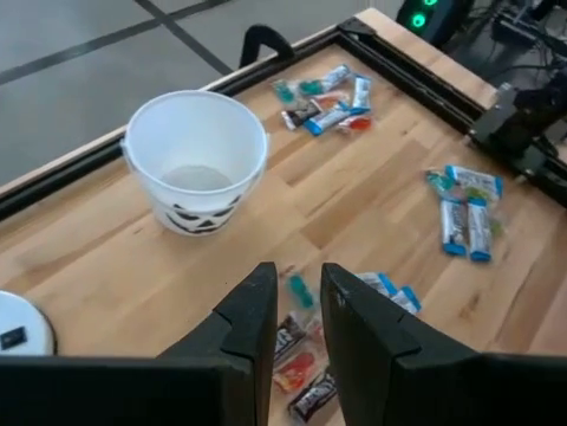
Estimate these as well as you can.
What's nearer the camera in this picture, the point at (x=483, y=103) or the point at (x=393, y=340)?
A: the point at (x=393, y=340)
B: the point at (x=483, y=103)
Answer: A
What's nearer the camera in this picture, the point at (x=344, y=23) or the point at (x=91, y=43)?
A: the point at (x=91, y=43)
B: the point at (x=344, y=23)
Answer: B
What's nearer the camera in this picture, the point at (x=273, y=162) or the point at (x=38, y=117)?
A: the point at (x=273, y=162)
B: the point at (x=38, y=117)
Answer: A
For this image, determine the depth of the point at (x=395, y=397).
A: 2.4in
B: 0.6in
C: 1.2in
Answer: A
